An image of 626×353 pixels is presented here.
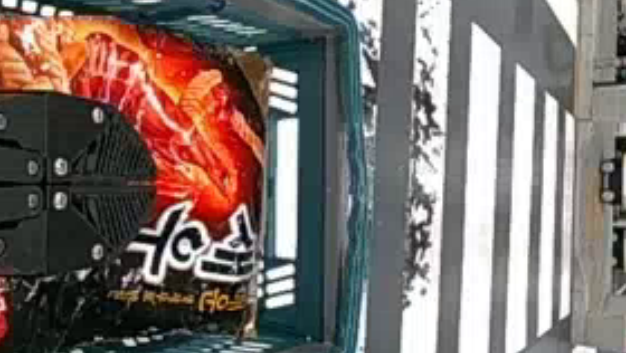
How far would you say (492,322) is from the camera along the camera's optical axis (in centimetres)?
332.6

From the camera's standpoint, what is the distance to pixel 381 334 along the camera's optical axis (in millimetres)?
2121

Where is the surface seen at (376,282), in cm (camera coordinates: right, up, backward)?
(27.3, -45.8, -208.3)

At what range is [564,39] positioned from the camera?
5.060m

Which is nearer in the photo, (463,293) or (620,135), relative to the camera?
(463,293)

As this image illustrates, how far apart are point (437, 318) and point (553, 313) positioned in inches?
113.02

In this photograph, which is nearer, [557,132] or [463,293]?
[463,293]

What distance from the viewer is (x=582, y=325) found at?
18.402 feet

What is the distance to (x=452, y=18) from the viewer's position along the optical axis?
2.710 m

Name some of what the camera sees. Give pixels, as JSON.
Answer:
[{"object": "snack bag", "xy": [209, 141]}, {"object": "basket", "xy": [343, 186]}]

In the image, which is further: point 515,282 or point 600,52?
point 600,52

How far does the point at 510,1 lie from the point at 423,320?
2469 mm

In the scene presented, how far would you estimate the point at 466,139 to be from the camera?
9.480ft

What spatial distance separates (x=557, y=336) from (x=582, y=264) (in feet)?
3.650

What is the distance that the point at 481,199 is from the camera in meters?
3.109

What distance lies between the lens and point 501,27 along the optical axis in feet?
11.119

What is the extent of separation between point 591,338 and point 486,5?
14.078 ft

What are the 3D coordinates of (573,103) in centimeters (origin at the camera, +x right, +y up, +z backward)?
(292.8, 81.8, -546.7)
